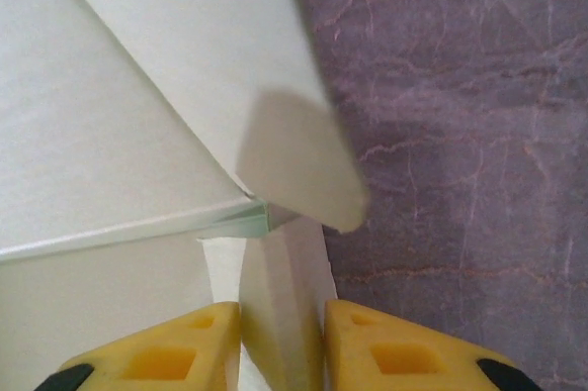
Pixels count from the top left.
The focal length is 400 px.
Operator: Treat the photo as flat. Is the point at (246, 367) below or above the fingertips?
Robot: Below
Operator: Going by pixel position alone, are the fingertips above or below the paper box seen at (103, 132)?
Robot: Below
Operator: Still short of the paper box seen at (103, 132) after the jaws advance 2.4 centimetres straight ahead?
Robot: Yep
